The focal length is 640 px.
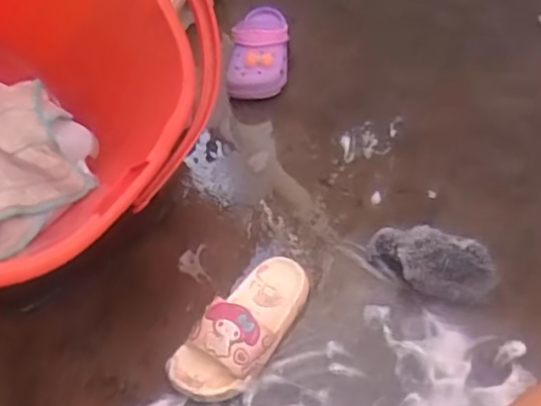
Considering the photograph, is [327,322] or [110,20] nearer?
[327,322]

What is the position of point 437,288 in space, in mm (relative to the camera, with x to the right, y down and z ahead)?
(176, 90, 666)

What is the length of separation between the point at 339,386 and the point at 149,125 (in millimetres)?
475

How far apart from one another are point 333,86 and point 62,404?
54.3cm

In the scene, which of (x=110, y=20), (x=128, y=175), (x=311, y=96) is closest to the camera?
(x=128, y=175)

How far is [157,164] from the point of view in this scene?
0.62 meters

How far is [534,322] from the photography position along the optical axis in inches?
26.00

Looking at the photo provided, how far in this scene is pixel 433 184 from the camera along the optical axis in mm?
777

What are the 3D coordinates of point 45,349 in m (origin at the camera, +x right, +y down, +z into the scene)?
(-0.241, 0.158, 0.689)

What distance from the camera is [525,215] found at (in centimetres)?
70.3

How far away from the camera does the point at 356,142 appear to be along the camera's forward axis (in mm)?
834

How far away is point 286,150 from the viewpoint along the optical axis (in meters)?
0.81

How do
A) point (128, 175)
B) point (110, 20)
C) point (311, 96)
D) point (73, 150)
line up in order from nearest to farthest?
point (128, 175), point (73, 150), point (110, 20), point (311, 96)

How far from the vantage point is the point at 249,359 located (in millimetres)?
631

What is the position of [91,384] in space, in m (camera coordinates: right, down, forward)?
(-0.187, 0.190, 0.671)

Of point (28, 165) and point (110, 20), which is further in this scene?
point (110, 20)

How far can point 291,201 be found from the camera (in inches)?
30.39

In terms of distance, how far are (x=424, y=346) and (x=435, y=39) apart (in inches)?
17.95

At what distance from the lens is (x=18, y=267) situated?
1.769 feet

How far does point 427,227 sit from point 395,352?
5.40 inches

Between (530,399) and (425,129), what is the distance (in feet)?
1.71

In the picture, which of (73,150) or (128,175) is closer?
(128,175)

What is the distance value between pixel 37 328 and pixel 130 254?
0.421 feet
